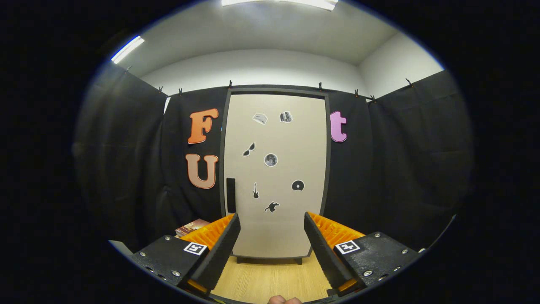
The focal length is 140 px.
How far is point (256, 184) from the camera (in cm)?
43.9
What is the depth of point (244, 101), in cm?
44.2
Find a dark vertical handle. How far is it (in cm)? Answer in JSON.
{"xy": [231, 194], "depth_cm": 42.3}
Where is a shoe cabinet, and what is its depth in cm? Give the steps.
Location: (276, 139)
Edges: (222, 171), (328, 177)
Span in pixels = √((328 - 222)² + (177 - 171)²) = 106 px
Actual span ≈ 35.7 cm
Depth = focal length · actual span / span in pixels = 140 · 35.7 / 106 = 47.2 cm
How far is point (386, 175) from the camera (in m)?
0.80
